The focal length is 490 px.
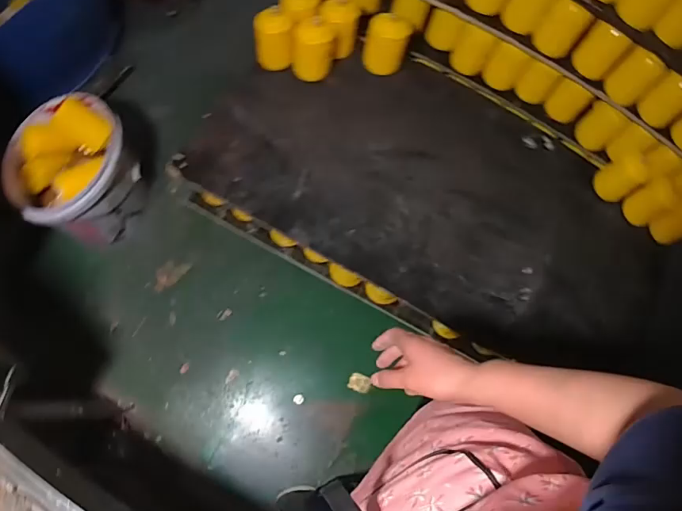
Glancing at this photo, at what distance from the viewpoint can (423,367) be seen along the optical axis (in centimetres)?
47.0

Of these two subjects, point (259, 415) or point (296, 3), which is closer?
point (296, 3)

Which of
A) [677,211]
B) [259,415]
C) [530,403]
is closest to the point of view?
[530,403]

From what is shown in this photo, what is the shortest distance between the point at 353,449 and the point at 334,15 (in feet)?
3.612

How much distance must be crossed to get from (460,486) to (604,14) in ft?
3.233

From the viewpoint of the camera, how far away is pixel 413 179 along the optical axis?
109.1 centimetres

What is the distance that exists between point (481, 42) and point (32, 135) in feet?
3.712

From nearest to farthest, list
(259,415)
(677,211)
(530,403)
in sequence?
(530,403)
(677,211)
(259,415)

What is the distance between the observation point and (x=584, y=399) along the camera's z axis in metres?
0.343

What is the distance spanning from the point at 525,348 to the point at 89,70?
1.595 metres

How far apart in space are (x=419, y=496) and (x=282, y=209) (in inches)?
29.47

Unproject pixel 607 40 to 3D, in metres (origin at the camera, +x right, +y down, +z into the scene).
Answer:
(0.585, -0.508, 0.906)

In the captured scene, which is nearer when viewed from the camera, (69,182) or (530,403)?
(530,403)

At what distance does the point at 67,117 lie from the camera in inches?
41.57

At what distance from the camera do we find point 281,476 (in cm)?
119.1

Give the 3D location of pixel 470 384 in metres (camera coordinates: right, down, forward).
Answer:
(0.121, 0.120, 0.434)

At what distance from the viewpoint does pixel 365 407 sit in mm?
1271

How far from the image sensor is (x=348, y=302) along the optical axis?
131.9 centimetres

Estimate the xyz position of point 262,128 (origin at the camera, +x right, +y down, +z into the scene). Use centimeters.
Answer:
(-18.4, -29.8, 109.9)

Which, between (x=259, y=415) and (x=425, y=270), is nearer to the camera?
(x=425, y=270)

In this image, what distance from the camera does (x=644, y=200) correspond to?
106.0 centimetres

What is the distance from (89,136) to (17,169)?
210mm

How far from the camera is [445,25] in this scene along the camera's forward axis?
43.80 inches
